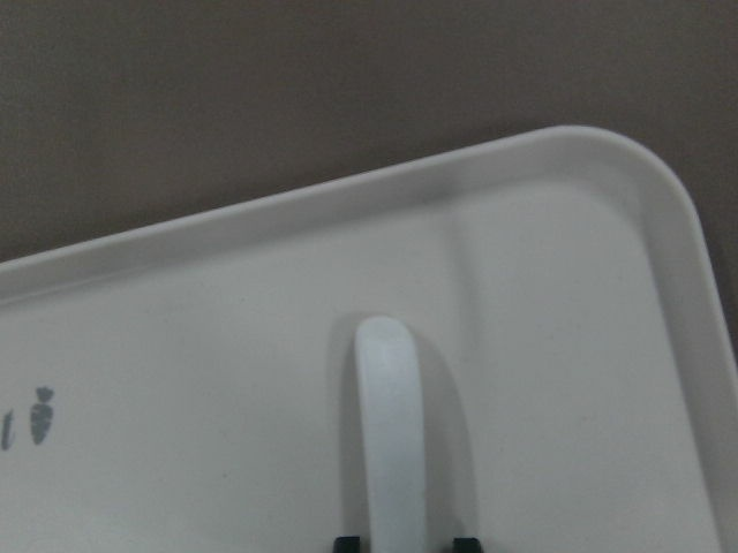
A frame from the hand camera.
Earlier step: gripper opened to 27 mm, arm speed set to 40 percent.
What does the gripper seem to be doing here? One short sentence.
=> It seems to be picking up or placing a slim white object at the tray.
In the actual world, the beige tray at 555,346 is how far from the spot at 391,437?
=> 5.4cm
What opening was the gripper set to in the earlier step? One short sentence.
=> The gripper was opened to 27 mm.
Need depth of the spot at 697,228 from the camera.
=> 14.4cm
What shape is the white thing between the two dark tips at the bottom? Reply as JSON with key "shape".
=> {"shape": "long narrow strip with a rounded end"}
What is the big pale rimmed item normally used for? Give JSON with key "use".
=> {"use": "holding or carrying items"}
